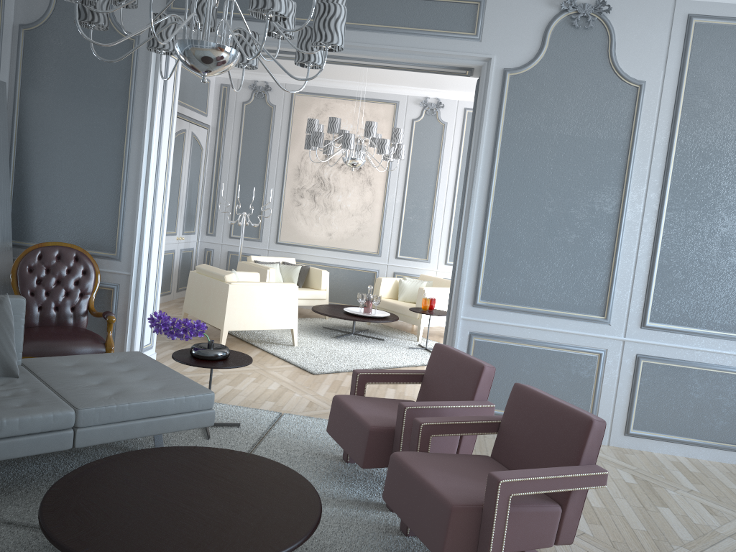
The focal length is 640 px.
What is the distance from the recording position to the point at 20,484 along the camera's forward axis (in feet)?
8.24

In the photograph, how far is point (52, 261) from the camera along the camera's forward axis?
3911 mm

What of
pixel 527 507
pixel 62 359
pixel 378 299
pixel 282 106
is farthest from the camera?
pixel 282 106

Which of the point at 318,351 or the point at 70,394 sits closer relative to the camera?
the point at 70,394

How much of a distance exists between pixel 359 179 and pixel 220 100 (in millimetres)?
1936

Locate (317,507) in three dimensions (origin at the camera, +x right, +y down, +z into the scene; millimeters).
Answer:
(-169, 809, 2122)

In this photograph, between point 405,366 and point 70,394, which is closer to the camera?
point 70,394

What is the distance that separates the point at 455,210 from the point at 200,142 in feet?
10.2

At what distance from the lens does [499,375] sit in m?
3.93

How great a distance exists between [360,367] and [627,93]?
2.76 m

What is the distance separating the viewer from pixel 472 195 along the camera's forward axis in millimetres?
3883

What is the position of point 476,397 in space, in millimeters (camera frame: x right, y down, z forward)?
(478, 587, 2816)

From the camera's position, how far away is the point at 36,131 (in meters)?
4.16

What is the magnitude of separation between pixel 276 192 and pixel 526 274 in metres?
4.46

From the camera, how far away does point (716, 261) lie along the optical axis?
375 cm

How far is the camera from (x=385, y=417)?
277cm

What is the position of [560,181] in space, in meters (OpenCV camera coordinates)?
(1.15, -0.50, 3.81)

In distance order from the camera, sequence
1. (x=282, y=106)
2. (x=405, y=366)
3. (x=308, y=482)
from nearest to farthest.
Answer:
(x=308, y=482)
(x=405, y=366)
(x=282, y=106)

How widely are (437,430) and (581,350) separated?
1742mm

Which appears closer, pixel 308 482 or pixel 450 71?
pixel 308 482

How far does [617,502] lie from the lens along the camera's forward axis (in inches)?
120

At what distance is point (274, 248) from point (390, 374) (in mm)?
4842

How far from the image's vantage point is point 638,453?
3809 millimetres
